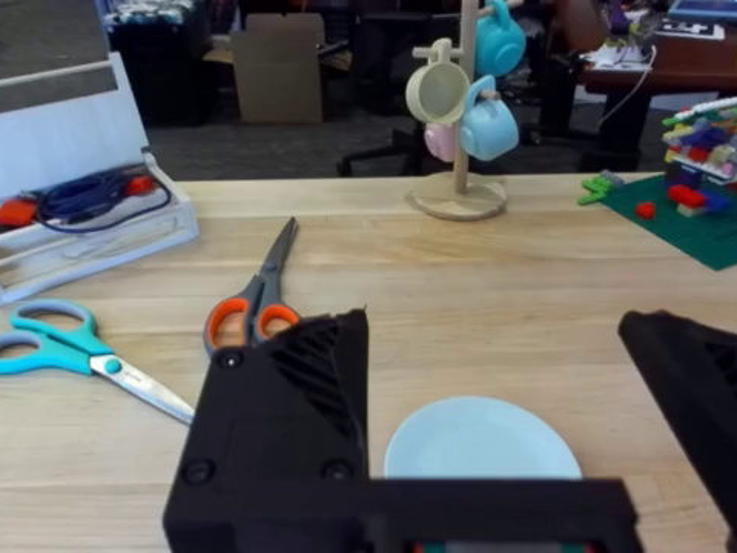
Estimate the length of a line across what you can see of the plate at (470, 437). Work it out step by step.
Actual size ≈ 10.4 cm
Opposite edges: (394, 436), (561, 438)
Size in pixels = √((561 - 394)² + (438 - 436)²) = 167 px
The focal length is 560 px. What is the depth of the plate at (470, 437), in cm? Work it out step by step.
Distance from the camera = focal length × actual size / size in pixels = 560 × 10.4 / 167 = 34.9 cm
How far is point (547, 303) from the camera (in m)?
0.467
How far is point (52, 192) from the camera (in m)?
0.538
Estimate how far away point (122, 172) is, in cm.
57.0
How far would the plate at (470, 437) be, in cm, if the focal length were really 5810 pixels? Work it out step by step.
Distance from the camera = focal length × actual size / size in pixels = 5810 × 10.4 / 167 = 361.8 cm
